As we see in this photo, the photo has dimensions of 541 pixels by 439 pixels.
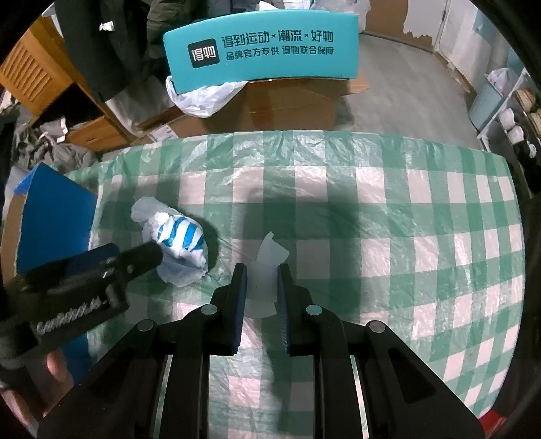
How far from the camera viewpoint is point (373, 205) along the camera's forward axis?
0.177m

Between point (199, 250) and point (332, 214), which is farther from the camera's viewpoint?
point (332, 214)

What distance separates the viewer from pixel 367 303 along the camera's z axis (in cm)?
16.1

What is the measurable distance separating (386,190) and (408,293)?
0.339 feet

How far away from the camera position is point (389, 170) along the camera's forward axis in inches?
6.90

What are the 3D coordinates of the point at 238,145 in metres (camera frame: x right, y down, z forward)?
(-0.024, -0.073, 0.199)

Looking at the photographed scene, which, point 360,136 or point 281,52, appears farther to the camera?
point 281,52

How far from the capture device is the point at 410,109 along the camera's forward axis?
0.617 metres

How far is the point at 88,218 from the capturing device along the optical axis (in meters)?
0.213

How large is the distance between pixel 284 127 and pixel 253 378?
0.495m

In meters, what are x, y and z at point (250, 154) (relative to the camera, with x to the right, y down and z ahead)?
(-0.011, -0.062, 0.198)

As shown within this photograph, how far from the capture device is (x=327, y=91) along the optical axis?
0.357 meters

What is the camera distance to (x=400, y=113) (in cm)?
61.6

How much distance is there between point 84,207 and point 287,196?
263 millimetres

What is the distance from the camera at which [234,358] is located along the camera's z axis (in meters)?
0.161

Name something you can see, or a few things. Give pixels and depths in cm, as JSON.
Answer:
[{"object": "white plastic bag", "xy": [203, 98], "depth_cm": 32.8}, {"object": "teal sign", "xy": [264, 47], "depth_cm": 26.1}, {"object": "white tissue", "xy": [267, 267], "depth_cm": 12.7}]

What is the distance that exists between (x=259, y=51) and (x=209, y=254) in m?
0.326

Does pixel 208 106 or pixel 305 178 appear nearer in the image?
pixel 305 178
